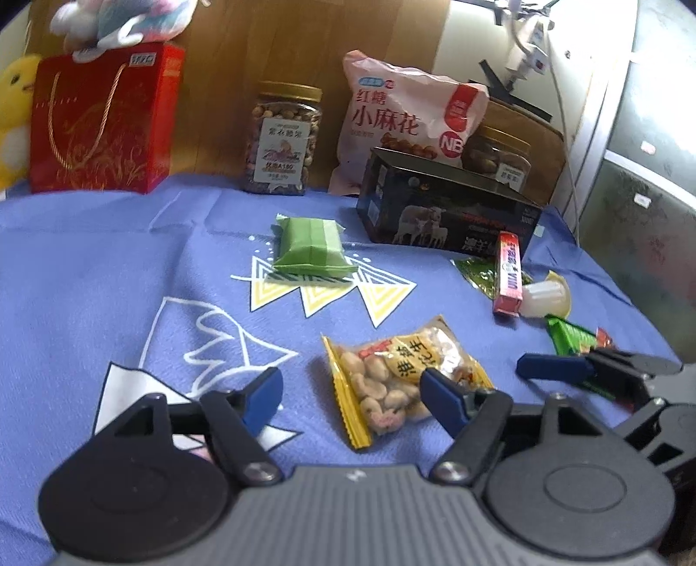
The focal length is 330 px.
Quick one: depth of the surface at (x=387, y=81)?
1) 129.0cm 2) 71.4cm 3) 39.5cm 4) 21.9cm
3
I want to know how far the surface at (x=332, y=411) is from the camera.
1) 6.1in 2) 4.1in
1
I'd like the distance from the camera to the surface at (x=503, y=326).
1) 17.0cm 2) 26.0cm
2
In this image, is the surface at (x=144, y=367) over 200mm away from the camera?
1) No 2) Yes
1
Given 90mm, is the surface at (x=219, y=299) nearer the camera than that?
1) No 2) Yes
1
